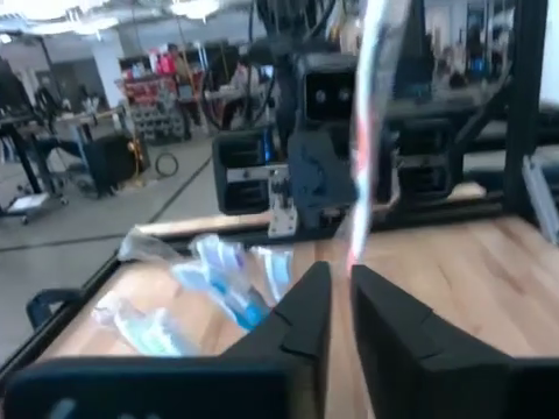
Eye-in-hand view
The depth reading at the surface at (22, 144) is 371.7cm.
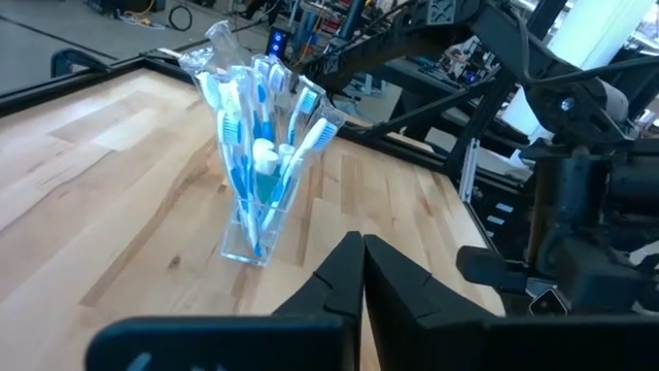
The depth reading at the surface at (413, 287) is 6.9cm.
